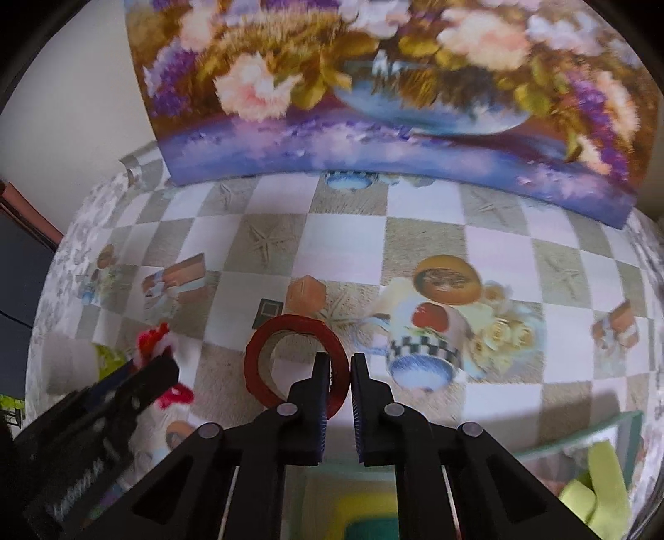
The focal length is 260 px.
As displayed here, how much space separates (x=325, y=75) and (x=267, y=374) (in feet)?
0.732

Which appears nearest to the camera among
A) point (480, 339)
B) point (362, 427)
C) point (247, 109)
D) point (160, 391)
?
point (362, 427)

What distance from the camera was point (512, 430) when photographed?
0.125 metres

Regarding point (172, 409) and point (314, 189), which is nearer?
point (172, 409)

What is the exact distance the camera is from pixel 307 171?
23.5cm

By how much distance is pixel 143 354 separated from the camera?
0.112 m

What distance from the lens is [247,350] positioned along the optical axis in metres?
0.124

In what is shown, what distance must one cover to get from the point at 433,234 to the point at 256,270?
145mm

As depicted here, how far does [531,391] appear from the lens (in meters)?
0.132

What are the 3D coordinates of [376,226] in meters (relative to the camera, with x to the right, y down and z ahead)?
(0.032, -0.053, 0.198)

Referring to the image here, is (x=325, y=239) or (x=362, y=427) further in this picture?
(x=325, y=239)

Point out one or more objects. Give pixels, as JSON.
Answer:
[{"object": "raised red ring", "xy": [296, 361]}]

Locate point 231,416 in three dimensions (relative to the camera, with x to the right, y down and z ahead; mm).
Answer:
(-77, 90, 159)

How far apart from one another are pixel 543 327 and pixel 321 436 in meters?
0.180

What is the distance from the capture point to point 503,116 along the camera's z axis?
0.459ft

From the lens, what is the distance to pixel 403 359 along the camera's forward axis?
6.21 inches

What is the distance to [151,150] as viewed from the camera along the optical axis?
0.887 ft

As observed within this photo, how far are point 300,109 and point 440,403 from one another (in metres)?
0.255
